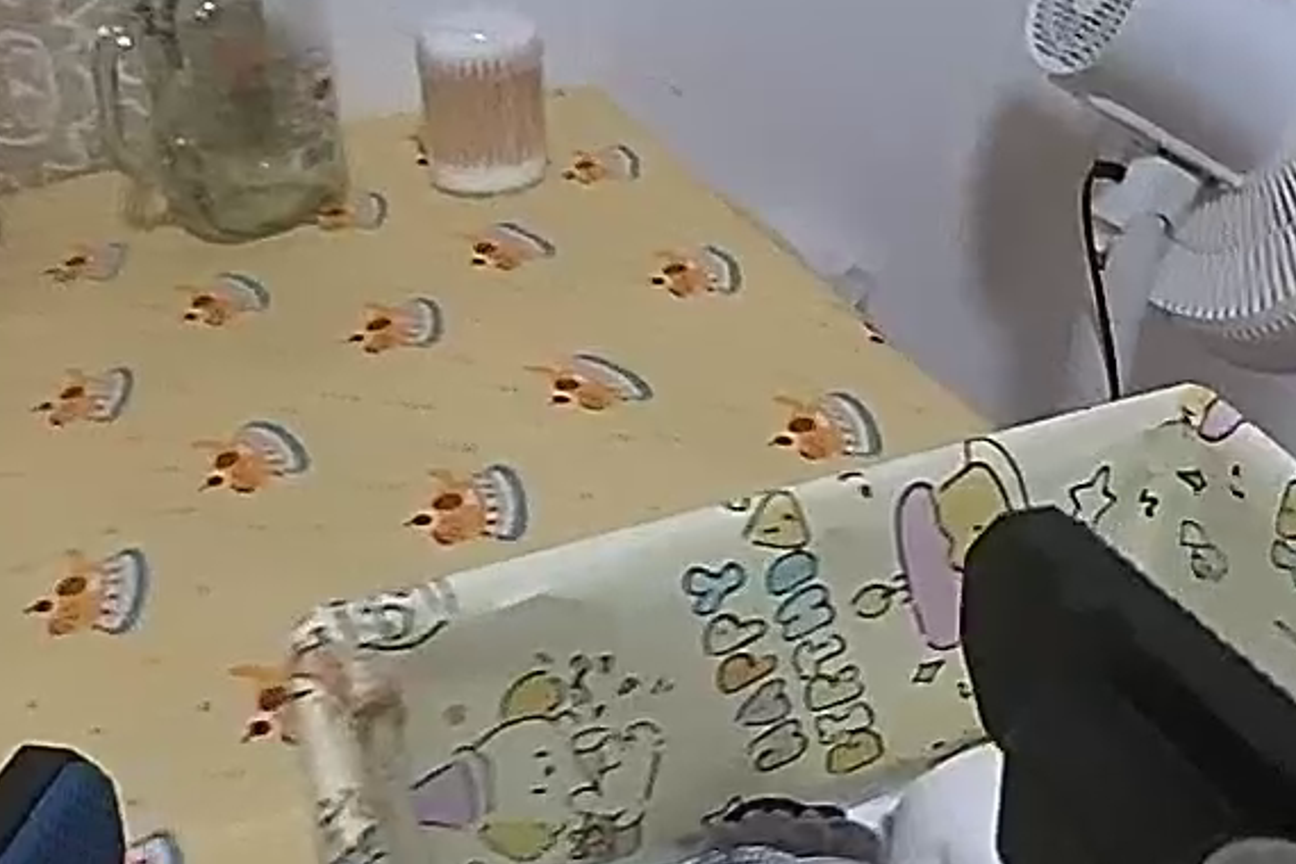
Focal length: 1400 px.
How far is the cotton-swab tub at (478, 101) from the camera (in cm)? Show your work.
Physical size: about 8.2 cm
Opposite edges: (475, 12), (487, 196)
Size in the image = sqrt((487 - 475)^2 + (196 - 12)^2) = 184 px
Depth = focal length * physical size / size in the image = 1400 * 8.2 / 184 = 62.4 cm
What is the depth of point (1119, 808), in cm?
7.3
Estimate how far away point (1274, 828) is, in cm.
6.9
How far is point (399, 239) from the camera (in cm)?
57.6
